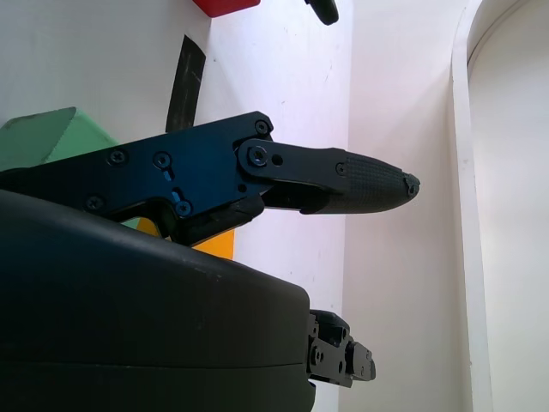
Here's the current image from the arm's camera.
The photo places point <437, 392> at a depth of 0.681 metres.
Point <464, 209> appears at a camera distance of 0.683 metres.
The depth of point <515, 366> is 0.681 metres.
